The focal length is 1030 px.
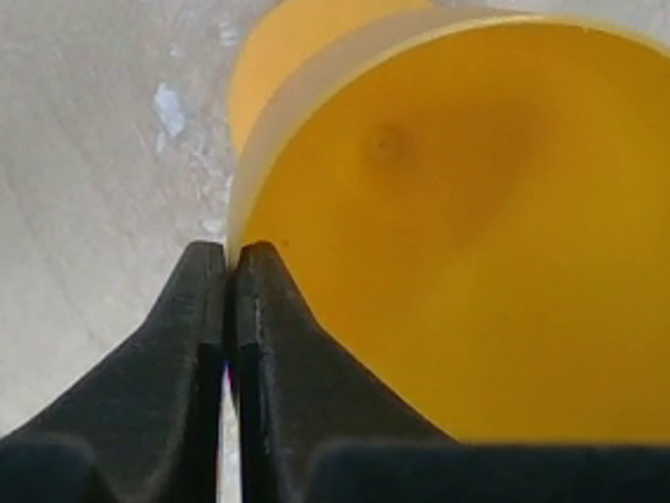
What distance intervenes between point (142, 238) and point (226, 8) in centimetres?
7.9

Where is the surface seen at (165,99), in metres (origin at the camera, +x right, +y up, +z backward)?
(-0.054, 0.048, -0.316)

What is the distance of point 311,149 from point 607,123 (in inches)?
2.09

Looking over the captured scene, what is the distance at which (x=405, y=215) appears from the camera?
19.7 cm

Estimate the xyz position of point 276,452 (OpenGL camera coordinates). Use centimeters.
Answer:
(-0.4, -1.5, -7.6)

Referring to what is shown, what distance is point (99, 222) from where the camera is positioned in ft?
1.077

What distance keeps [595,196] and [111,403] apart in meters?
0.116

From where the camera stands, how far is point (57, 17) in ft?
1.025

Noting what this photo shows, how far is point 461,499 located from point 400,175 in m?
0.163

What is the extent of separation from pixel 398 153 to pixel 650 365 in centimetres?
5.8

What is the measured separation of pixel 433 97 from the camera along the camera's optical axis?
18.8cm

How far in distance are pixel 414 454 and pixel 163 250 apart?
0.299m

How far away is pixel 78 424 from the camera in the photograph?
0.084 m

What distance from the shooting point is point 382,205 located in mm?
197

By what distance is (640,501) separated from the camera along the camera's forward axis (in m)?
0.035

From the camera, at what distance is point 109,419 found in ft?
0.276

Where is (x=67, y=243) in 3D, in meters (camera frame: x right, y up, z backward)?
(-0.089, 0.003, -0.331)

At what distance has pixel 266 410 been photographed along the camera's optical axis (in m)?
0.088
